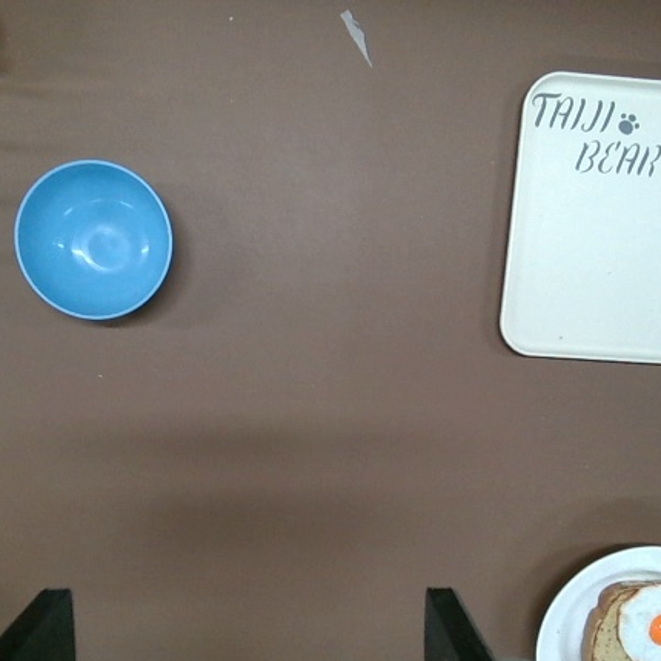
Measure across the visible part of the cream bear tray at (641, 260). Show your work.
Actual span ≈ 26.6 cm
Opposite edges: (637, 360), (654, 81)
Span in pixels = √((654 − 637)² + (360 − 81)²) = 280 px
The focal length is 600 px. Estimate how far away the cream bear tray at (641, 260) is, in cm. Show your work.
Depth = focal length × actual span ÷ span in pixels = 600 × 26.6 ÷ 280 = 57.0 cm
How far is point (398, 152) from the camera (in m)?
0.561
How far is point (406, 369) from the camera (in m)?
0.588
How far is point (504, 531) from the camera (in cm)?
61.3
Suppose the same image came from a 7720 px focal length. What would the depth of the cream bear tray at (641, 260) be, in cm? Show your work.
Depth = focal length × actual span ÷ span in pixels = 7720 × 26.6 ÷ 280 = 733.4 cm
